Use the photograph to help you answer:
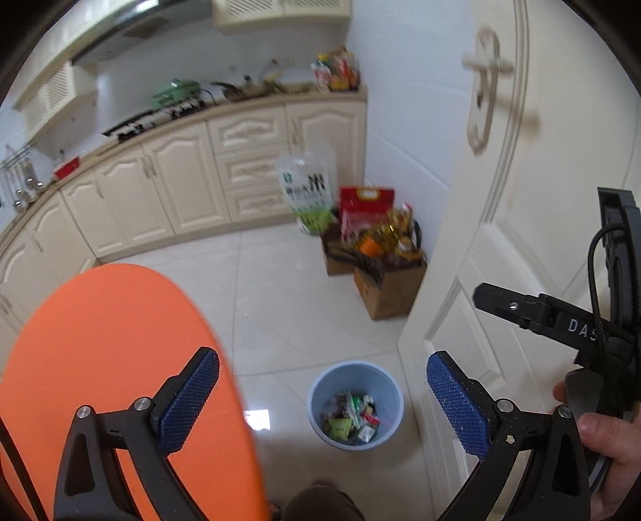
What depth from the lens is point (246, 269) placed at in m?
1.274

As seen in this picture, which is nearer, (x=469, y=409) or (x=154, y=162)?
(x=469, y=409)

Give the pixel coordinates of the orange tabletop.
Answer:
(107, 361)

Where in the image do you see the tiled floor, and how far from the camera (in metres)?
(280,304), 1.130 metres

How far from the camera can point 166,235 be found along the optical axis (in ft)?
4.559

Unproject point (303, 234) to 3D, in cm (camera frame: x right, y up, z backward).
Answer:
(-10.1, 22.2, -143.6)

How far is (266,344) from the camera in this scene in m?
1.001

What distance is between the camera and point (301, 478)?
640mm

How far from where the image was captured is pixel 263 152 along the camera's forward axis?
108.3cm

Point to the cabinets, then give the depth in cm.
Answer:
(180, 180), 113.6 cm

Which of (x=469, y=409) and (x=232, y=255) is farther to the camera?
(x=232, y=255)

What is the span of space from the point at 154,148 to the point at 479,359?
60.30 inches

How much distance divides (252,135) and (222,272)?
2.347 feet

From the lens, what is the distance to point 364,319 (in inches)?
41.54

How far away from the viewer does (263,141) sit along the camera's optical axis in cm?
104.0

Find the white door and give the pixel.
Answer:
[500, 240]

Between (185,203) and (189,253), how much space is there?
313 mm

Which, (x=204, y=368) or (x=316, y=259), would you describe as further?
(x=316, y=259)

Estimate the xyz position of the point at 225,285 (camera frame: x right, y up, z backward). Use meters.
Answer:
(-0.480, -0.064, -1.212)

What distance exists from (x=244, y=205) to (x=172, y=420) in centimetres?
135.8

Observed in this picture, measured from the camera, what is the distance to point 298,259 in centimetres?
130.5
